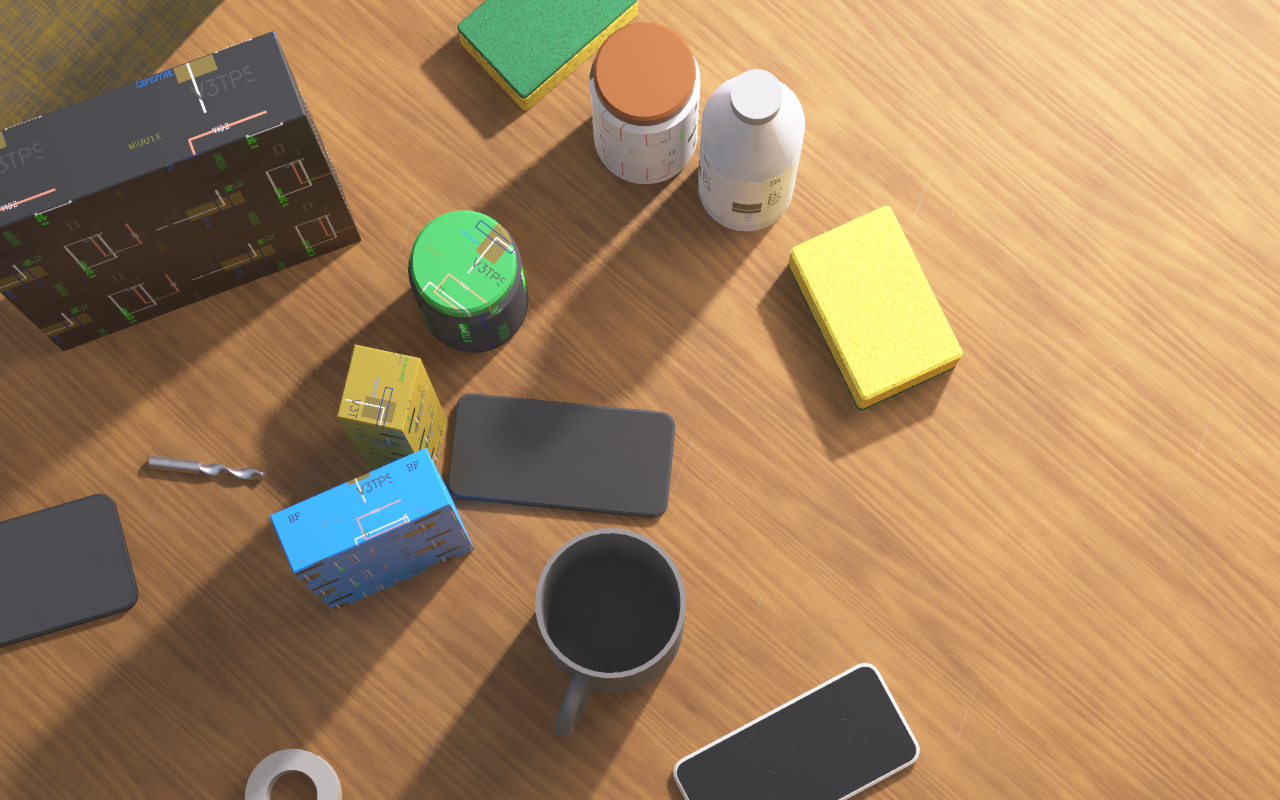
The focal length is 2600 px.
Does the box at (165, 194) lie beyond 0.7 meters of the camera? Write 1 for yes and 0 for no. 1
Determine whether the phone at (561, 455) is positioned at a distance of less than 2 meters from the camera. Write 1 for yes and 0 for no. 1
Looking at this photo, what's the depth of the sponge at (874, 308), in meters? approximately 1.64 meters
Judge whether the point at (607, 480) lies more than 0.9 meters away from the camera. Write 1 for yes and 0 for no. 1
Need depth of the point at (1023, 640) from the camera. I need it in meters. approximately 1.64 meters
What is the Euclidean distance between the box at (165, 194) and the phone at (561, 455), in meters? approximately 0.33 meters
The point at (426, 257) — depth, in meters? approximately 1.58 meters
